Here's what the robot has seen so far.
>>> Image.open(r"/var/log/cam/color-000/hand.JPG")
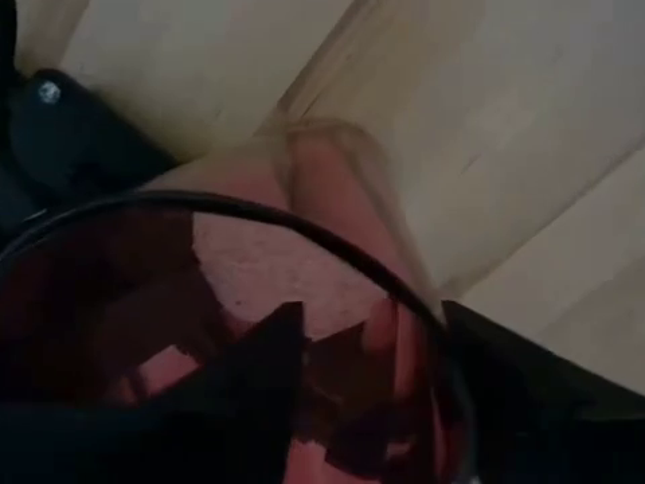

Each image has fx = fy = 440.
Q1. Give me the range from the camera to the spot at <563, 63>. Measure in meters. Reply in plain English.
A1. I'd say 0.196 meters.

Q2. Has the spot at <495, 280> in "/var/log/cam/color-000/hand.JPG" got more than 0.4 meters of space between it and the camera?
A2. No

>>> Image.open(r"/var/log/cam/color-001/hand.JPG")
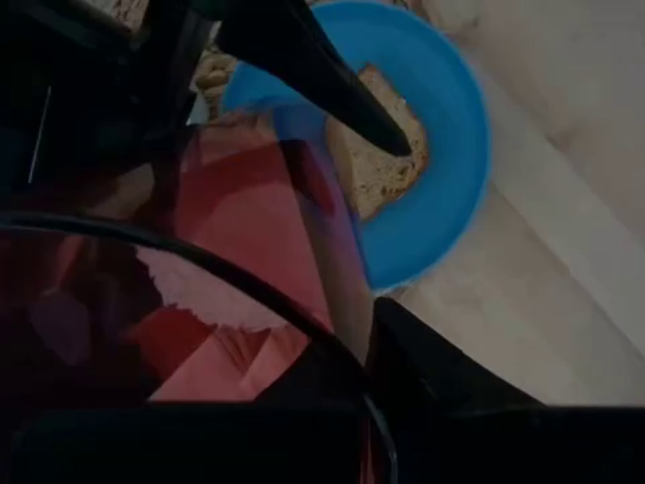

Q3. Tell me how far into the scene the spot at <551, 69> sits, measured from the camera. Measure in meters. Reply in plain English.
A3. It's 0.292 meters away.

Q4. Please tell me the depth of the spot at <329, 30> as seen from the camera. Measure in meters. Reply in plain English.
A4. About 0.306 meters from the camera.

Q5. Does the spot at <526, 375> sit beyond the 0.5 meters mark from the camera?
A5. No

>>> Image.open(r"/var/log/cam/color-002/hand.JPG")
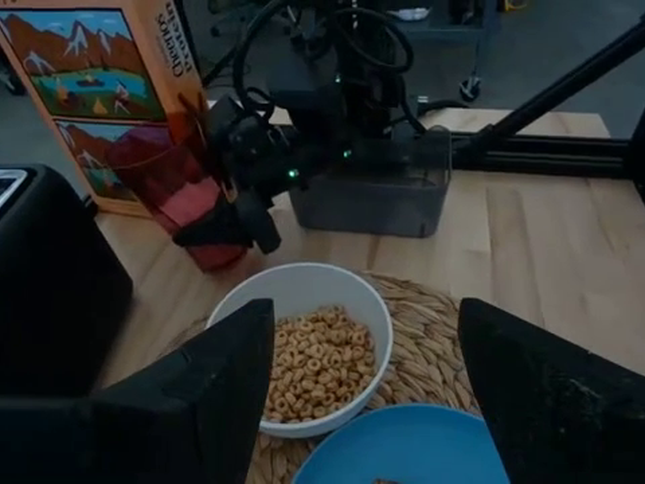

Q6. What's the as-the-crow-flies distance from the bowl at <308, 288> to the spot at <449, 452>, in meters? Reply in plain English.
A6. About 0.181 meters, straight-line.

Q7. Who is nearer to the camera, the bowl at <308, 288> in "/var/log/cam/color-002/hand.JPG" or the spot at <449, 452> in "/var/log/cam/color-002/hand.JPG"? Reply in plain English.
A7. The spot at <449, 452> in "/var/log/cam/color-002/hand.JPG", I think.

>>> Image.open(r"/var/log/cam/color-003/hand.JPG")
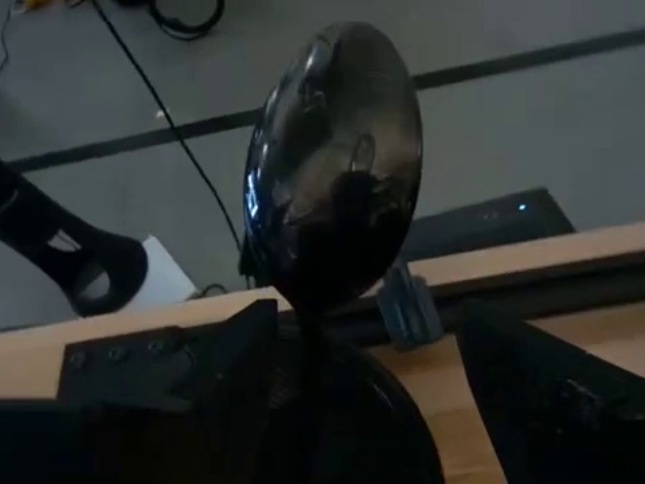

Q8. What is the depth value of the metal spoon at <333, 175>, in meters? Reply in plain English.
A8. Estimated at 0.099 meters.

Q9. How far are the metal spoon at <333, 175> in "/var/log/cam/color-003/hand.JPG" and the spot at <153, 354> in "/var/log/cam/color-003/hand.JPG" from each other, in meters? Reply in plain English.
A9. About 0.167 meters.

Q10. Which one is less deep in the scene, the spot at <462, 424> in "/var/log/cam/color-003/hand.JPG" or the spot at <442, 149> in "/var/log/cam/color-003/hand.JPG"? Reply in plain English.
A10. It looks like the spot at <462, 424> in "/var/log/cam/color-003/hand.JPG" is nearer.

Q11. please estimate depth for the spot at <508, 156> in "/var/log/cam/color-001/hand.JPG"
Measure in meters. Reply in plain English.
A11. That's 0.313 meters.

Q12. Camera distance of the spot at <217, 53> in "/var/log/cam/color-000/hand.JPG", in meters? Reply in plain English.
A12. About 0.210 meters.

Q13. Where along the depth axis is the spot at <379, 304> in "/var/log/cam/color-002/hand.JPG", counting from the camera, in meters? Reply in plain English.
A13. Roughly 0.364 meters.

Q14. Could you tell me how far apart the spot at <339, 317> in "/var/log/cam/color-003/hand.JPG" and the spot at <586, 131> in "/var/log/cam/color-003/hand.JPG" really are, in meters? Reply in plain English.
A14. Best guess: 1.337 meters.

